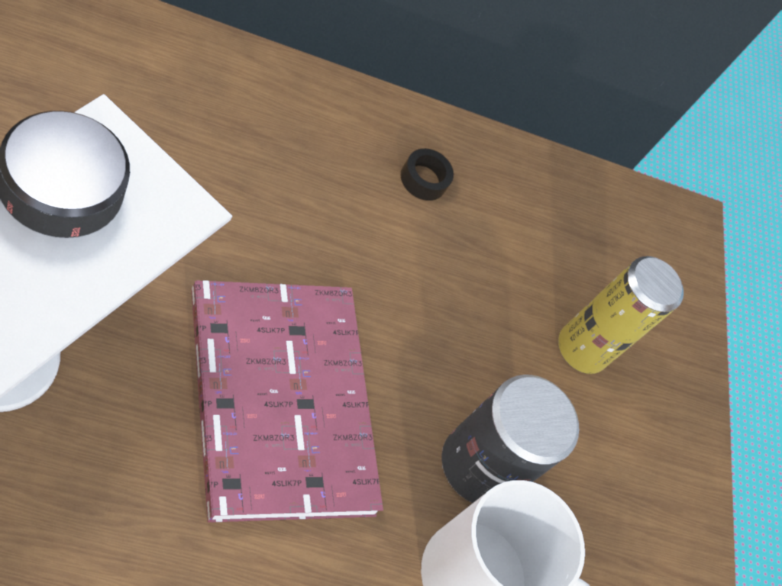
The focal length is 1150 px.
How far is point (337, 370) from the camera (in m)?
0.946
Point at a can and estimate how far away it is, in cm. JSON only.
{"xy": [63, 173], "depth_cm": 75.3}
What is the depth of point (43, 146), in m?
0.758
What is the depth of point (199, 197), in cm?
82.4
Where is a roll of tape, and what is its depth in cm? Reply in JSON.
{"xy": [433, 164], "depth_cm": 110.1}
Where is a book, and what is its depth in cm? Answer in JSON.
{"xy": [282, 403], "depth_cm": 91.4}
